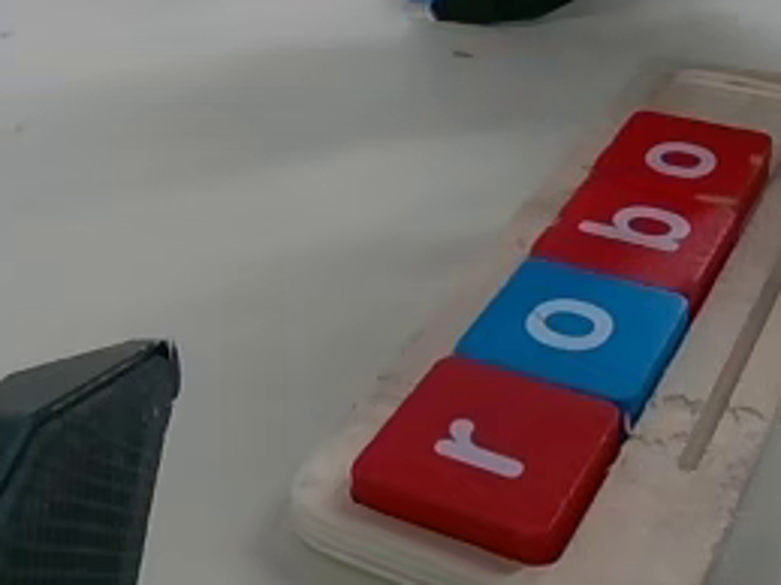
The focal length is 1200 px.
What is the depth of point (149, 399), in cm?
9.6
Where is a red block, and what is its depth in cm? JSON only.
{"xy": [493, 459], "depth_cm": 18.1}
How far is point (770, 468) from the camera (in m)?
0.204
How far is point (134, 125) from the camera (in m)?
0.303
